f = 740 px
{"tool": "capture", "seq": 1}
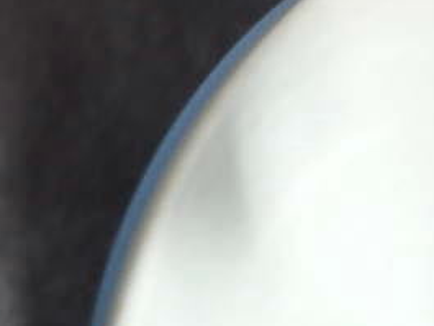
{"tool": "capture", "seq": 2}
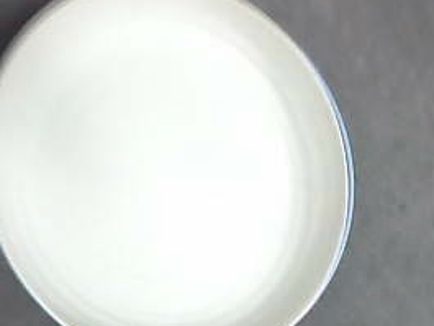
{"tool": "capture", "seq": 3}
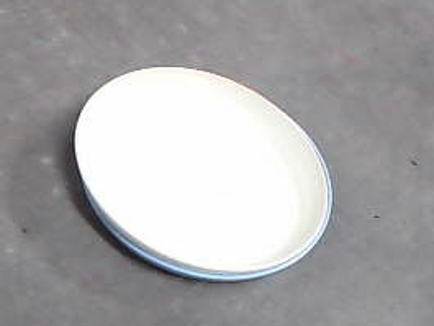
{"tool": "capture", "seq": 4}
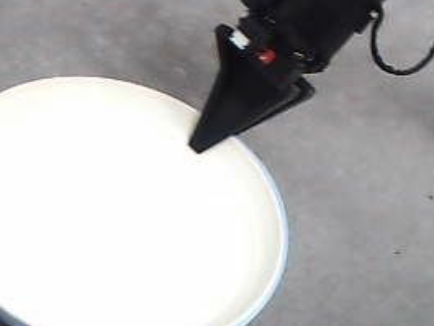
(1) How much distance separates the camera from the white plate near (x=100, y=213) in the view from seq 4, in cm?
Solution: 49.1 cm
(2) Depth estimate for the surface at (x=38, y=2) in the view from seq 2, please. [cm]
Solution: 41.2 cm
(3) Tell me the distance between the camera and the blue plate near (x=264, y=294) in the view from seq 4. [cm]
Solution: 45.9 cm
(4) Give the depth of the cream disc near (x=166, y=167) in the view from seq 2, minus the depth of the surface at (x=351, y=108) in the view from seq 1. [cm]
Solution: 24.6 cm
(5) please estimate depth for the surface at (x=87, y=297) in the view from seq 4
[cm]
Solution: 44.6 cm
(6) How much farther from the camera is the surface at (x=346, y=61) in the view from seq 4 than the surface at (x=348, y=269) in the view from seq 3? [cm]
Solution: 18.1 cm
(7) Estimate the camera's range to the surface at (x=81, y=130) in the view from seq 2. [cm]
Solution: 39.1 cm
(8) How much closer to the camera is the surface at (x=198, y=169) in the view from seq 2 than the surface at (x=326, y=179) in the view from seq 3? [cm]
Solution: 18.1 cm
